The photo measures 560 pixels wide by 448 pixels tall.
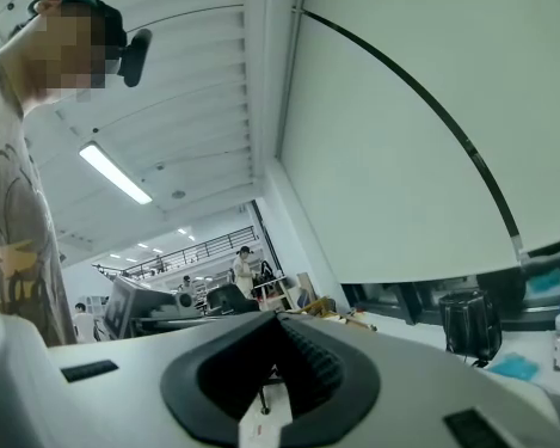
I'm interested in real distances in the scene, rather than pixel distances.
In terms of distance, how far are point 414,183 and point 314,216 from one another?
49.79 inches

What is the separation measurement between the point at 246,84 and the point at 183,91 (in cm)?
62.4

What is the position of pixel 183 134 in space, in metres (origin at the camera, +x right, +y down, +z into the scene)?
(-1.097, -1.020, 1.769)

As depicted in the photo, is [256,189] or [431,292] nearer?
[431,292]

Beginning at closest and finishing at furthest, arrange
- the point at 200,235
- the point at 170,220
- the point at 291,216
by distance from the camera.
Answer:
the point at 291,216
the point at 170,220
the point at 200,235

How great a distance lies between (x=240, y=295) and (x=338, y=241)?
3.243ft

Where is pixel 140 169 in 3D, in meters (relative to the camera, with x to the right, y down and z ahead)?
(-1.767, -0.694, 1.879)

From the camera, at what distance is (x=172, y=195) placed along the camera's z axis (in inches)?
82.91

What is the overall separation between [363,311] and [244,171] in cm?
263.0

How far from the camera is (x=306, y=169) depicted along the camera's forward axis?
171.7cm

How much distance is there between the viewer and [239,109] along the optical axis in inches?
70.64

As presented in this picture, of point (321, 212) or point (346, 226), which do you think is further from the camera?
point (321, 212)

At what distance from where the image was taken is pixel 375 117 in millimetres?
758

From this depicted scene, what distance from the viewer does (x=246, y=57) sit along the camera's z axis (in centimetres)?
125.3

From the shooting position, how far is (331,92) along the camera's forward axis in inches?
37.72

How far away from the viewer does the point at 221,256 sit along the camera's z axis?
479.1 centimetres

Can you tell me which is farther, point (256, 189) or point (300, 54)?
point (256, 189)

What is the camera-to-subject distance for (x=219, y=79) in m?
1.373

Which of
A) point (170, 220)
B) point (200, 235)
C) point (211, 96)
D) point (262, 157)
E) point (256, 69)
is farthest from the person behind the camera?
point (200, 235)

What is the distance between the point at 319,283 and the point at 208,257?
3.730 meters

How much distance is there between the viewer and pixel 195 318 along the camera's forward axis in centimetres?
20.1

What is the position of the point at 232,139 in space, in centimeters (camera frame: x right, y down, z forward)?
(-62.2, -111.2, 218.0)

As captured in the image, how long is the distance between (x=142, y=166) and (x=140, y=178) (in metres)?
0.244
